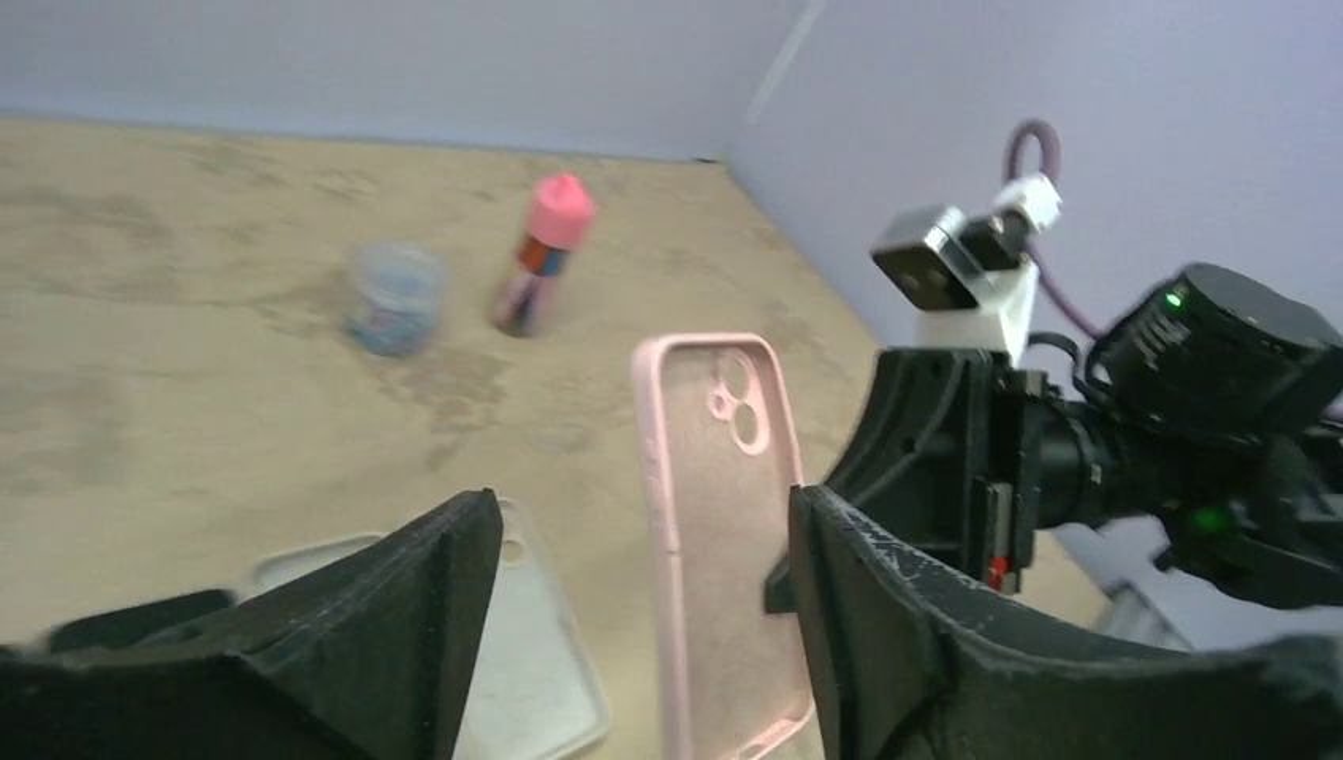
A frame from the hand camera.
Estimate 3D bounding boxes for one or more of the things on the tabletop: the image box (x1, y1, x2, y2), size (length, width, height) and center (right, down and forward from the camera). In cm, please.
1. clear plastic cup: [345, 242, 447, 356], [5.6, 5.3, 5.5], [-18.8, -5.0, 46.1] cm

